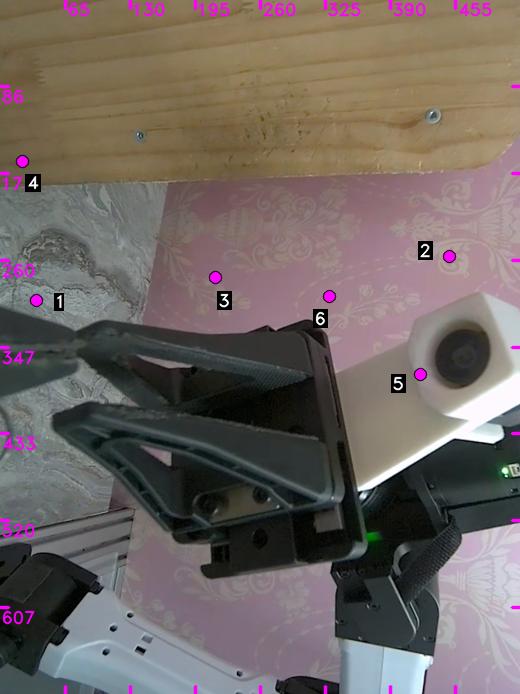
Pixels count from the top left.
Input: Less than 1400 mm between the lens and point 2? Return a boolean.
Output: True
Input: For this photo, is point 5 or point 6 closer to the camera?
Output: Point 5.
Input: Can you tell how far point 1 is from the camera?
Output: ~552 mm.
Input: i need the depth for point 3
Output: ~820 mm.
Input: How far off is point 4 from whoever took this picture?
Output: ~405 mm.
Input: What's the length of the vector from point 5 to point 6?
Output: ~610 mm.
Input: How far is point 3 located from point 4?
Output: ~433 mm.
